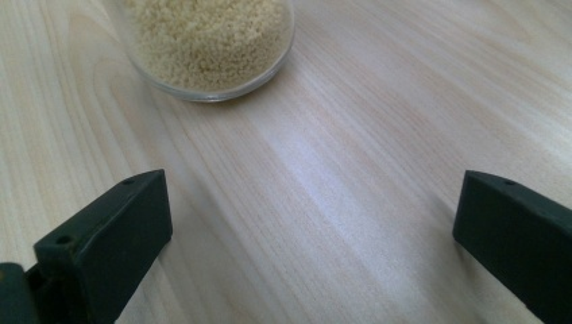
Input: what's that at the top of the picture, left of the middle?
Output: it's a clear container filled with small pale yellow grains.
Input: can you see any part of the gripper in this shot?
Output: yes, its dark jaws show at the left and right edges.
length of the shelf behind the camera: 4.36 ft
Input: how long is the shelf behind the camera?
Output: the shelf behind the camera is 4.36 ft long.
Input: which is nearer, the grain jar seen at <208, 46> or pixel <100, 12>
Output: the grain jar seen at <208, 46>
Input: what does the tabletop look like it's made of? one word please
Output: wood
